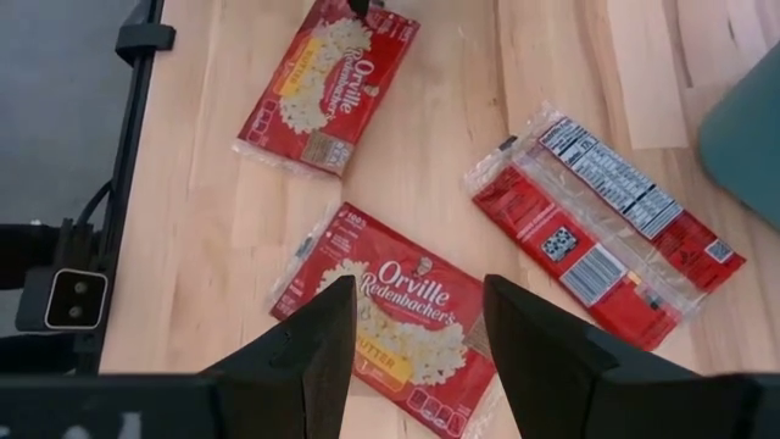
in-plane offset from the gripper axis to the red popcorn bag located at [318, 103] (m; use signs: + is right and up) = -0.068, 0.032
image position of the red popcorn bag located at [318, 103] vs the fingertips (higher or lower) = higher
